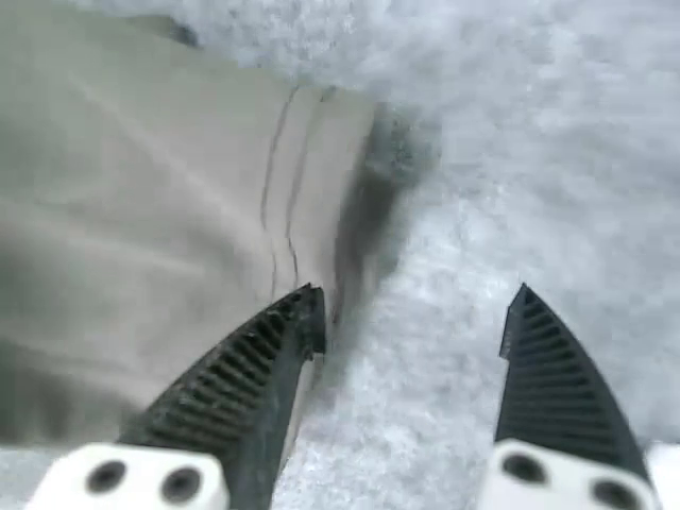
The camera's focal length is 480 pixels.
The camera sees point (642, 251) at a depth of 148 mm.
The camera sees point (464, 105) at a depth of 130 mm.
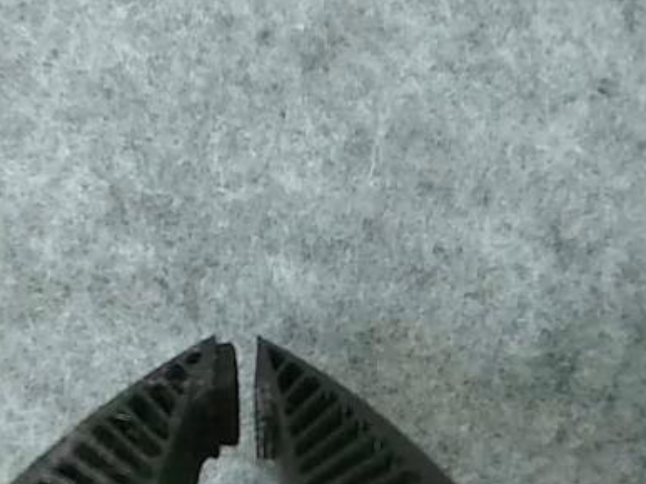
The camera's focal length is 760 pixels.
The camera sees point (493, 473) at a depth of 139 mm.
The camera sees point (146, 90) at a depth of 139 mm.
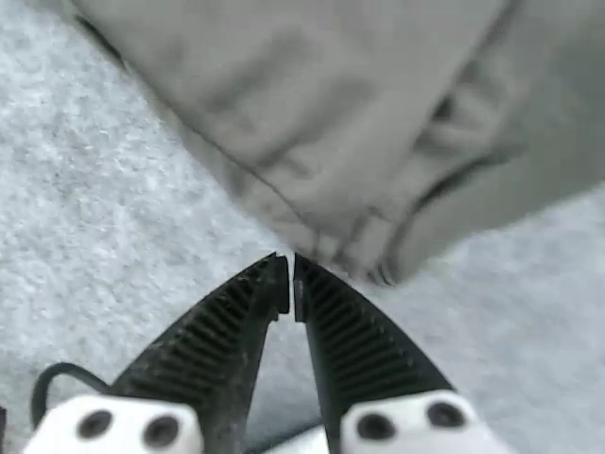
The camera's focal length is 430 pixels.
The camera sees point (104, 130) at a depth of 131 mm.
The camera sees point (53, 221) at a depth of 145 mm.
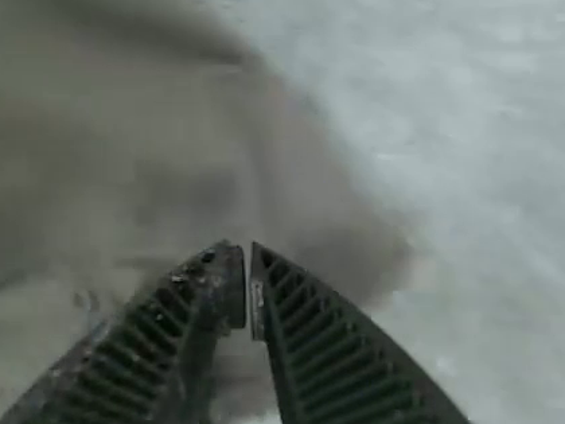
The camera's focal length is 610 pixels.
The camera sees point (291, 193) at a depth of 205 mm.
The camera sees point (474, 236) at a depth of 231 mm.
